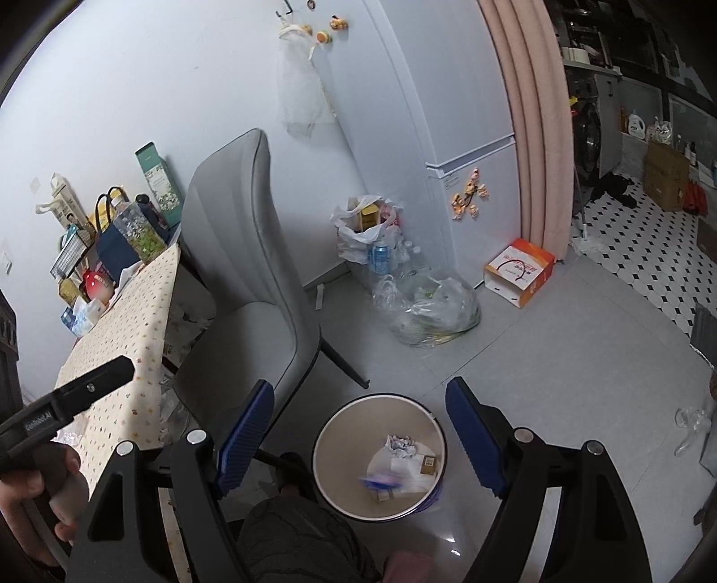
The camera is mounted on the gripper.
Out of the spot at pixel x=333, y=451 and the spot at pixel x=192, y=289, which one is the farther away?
the spot at pixel x=192, y=289

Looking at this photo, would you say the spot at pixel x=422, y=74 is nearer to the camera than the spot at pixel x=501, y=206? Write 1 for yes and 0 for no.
1

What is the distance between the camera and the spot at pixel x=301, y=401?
1.039 meters

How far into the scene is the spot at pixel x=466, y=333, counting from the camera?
0.989 meters

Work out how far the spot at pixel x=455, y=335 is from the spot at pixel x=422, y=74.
0.880 meters

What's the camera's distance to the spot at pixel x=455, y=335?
0.985 meters

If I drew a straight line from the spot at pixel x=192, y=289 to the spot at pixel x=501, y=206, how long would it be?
1.387 meters

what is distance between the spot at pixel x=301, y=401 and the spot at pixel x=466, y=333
0.694 meters

